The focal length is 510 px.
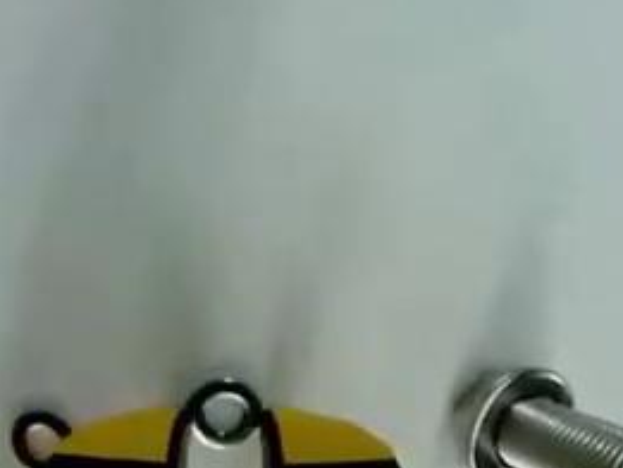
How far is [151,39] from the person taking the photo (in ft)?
0.421

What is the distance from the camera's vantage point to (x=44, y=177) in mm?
120

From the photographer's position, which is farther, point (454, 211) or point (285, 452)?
point (454, 211)

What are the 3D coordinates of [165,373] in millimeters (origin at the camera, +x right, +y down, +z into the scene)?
(-36, 37, 123)

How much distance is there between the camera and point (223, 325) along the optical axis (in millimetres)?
127

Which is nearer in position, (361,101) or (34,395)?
(34,395)

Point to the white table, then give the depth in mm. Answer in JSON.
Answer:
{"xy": [375, 37], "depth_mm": 141}

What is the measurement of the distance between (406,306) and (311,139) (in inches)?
2.05

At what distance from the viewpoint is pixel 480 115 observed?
0.146m

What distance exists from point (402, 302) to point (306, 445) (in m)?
0.056

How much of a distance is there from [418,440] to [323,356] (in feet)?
0.129

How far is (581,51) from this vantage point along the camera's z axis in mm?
157

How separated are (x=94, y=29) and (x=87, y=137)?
0.107 ft

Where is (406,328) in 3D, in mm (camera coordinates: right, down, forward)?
(27, 26, 136)

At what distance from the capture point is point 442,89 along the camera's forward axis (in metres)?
0.144

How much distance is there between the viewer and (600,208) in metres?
0.153

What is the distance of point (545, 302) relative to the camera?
14.6 cm

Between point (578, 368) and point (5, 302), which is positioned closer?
point (5, 302)
